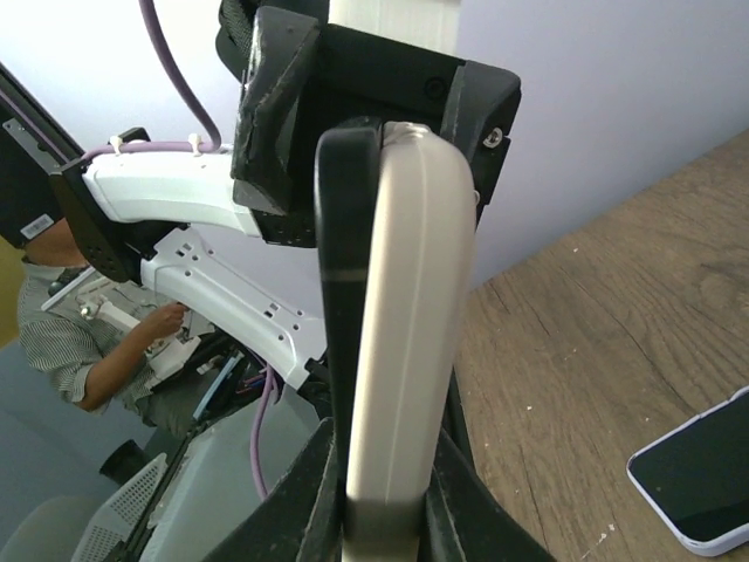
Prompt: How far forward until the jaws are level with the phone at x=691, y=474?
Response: 0.15m from the fingertips.

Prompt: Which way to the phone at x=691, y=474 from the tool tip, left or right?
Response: I'm going with right.

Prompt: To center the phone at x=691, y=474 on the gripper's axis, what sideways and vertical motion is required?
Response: Move the gripper 0.21m to the right and 0.17m down.

